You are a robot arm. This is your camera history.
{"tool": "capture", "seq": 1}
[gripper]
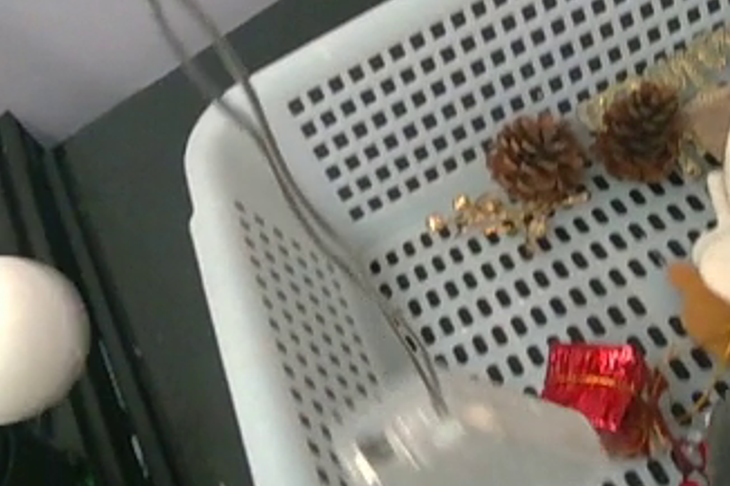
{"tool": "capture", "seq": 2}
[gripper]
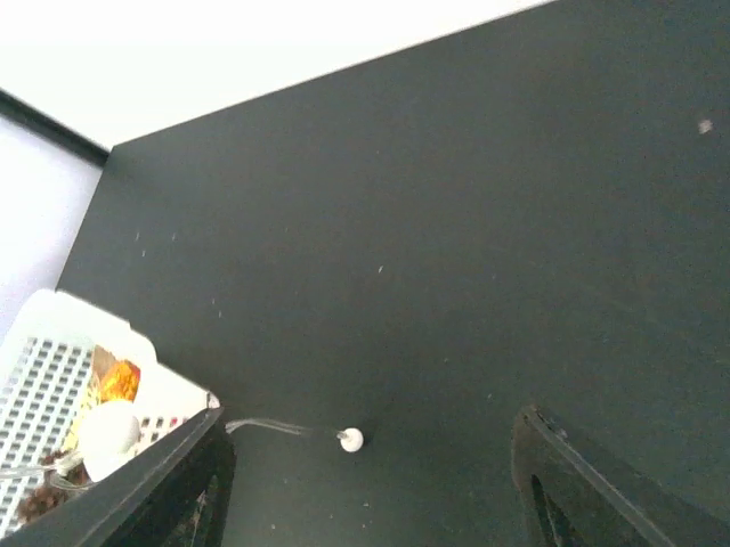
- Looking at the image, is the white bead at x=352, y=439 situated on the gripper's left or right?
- Left.
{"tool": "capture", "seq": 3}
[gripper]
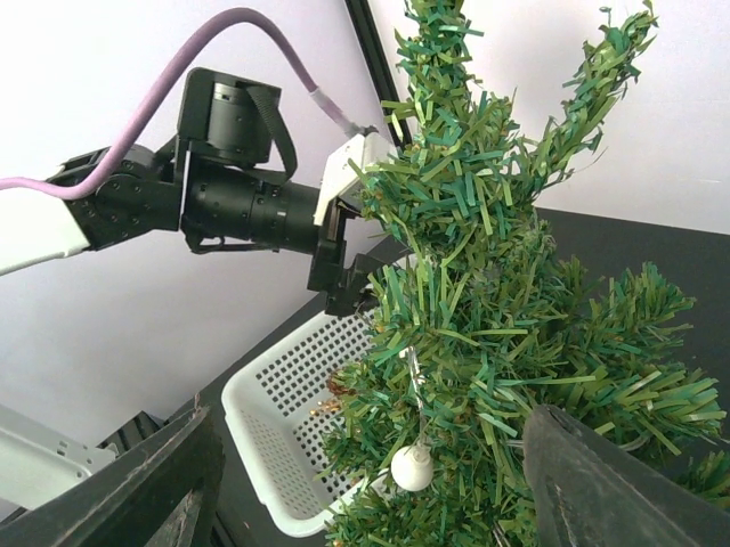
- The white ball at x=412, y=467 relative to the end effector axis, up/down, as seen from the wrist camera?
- 5.4 centimetres down.
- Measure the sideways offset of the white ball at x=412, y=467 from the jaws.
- 1.4 centimetres right.
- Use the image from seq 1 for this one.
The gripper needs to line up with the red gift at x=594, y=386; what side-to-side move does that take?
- 10.1 centimetres right.
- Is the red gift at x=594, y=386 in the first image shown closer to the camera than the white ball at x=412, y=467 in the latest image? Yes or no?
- No.
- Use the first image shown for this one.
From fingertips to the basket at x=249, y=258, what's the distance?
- 26.2 centimetres.
